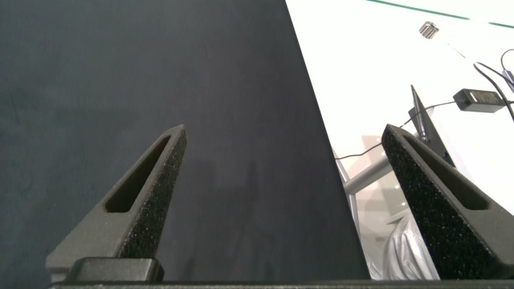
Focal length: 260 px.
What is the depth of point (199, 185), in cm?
37.6
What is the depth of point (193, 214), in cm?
35.4
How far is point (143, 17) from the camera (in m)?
0.513
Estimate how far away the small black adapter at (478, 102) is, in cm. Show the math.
Real span ≈ 5.1 cm
Endpoints: (478, 111), (479, 91)
Span in pixels = sqrt((479 - 478)^2 + (111 - 91)^2) = 20 px
Depth = focal length * real span / span in pixels = 260 * 5.1 / 20 = 66.3 cm
